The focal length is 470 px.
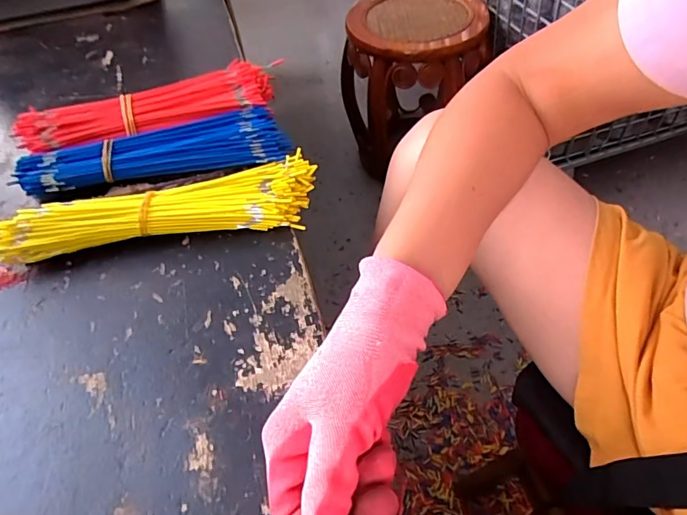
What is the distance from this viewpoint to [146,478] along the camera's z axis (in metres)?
0.30

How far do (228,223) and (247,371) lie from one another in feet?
0.45

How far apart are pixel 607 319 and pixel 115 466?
0.39 m

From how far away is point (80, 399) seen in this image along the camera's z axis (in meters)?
0.34

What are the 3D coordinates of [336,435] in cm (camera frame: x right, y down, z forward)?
(-0.3, 7.9, 20.9)

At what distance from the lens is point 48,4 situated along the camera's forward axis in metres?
0.72

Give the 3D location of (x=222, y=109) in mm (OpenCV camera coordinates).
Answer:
(-124, -154, 499)

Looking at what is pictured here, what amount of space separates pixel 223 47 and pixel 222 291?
0.43m

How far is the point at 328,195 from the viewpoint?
4.056 ft

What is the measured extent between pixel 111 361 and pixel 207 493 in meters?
0.13

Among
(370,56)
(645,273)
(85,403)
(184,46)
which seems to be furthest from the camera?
(370,56)

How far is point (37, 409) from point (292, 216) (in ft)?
0.75

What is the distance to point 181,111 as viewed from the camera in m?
0.50

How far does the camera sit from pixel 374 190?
127.6 centimetres

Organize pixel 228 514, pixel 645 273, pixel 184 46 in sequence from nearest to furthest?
pixel 228 514
pixel 645 273
pixel 184 46

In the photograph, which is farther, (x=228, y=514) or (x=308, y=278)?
(x=308, y=278)

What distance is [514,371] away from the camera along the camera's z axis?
87.7cm

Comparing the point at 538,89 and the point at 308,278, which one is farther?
the point at 308,278

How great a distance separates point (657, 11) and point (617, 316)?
257mm

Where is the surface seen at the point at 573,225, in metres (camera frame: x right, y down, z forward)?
(0.224, -0.032, 0.438)

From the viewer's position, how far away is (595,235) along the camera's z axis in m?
0.42

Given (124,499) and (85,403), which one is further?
(85,403)

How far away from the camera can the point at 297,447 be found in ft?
0.74
